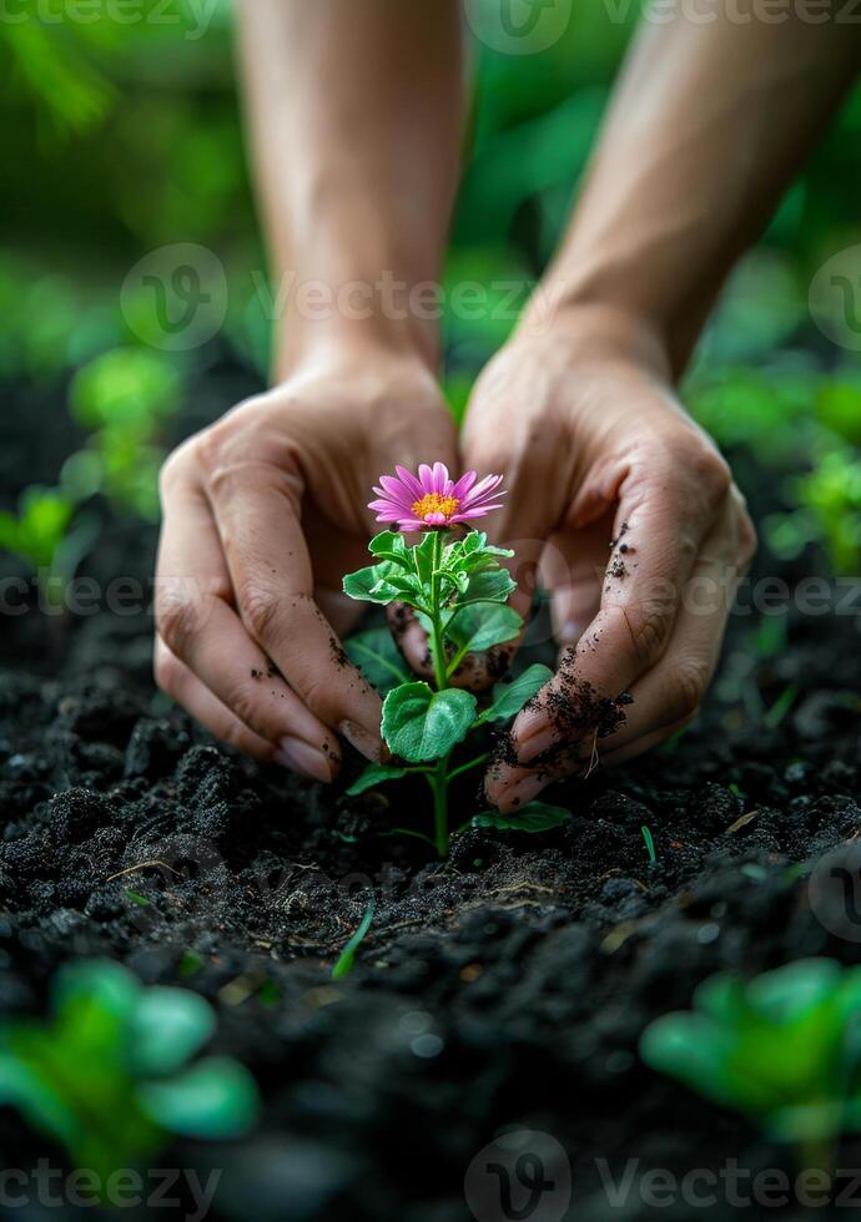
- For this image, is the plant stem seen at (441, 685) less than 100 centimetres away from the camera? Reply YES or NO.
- YES
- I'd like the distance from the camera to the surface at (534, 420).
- Its depth is about 64.3 centimetres.
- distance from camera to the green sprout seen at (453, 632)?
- Its depth is about 58.7 centimetres.
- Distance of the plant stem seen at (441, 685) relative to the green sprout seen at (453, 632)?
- The distance is about 2.2 centimetres.
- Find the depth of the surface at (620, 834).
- Maybe 57.5 centimetres.
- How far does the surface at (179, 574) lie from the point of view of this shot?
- Looks like 61.3 centimetres.
